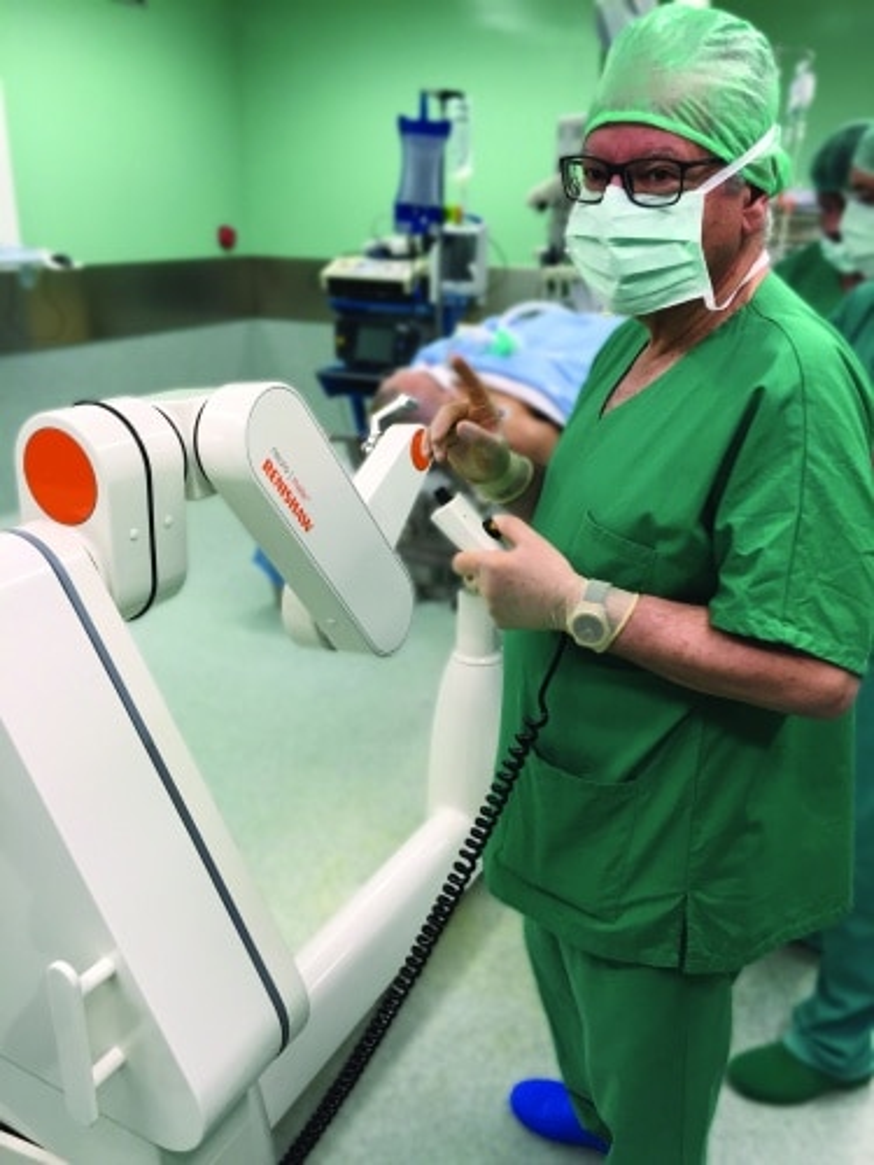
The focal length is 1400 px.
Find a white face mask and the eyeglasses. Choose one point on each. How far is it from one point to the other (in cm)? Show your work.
White face mask: pixel (651, 248), depth ≈ 116.4 cm
Eyeglasses: pixel (632, 175), depth ≈ 116.2 cm
Difference across the image ≈ 6.1 cm
Depth difference = 116.4 - 116.2 = 0.2 cm
Total distance = sqrt(difference across the image^2 + depth difference^2) = sqrt(6.1^2 + 0.2^2) = 6.1 cm
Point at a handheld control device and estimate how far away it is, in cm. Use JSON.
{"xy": [462, 523], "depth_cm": 126.5}
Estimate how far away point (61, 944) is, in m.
1.041
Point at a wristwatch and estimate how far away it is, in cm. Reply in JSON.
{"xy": [590, 618], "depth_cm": 109.8}
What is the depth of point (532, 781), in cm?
126.7
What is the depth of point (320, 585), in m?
1.151
